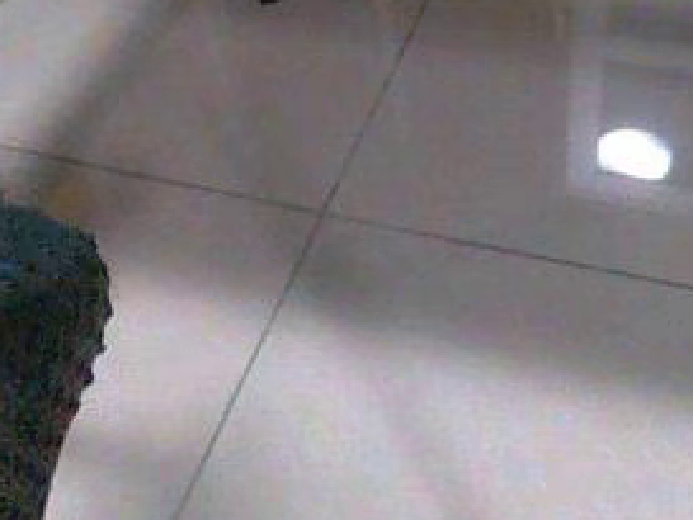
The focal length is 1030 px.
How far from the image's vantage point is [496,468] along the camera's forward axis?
2.770ft

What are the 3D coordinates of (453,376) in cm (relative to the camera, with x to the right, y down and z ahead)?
(9.2, 9.9, 89.7)

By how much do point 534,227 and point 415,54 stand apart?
0.276 metres

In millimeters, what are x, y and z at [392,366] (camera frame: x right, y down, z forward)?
(40, 92, 914)

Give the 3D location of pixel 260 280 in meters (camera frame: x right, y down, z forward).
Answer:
(-0.083, 0.018, 0.990)

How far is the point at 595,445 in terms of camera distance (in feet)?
2.756

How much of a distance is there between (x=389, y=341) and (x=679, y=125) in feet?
1.214

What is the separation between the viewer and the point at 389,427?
881 mm

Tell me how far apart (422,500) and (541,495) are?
0.094 metres

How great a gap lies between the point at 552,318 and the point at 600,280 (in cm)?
5.9

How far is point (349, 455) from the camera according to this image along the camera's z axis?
87.2 centimetres

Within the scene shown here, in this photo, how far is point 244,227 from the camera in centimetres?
103.0

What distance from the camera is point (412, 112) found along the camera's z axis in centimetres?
108.4

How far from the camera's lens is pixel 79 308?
3.89 inches

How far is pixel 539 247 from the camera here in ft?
3.148

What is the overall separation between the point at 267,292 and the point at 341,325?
0.083 metres

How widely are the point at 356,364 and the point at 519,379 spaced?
0.143m

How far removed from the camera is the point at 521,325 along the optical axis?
36.04 inches
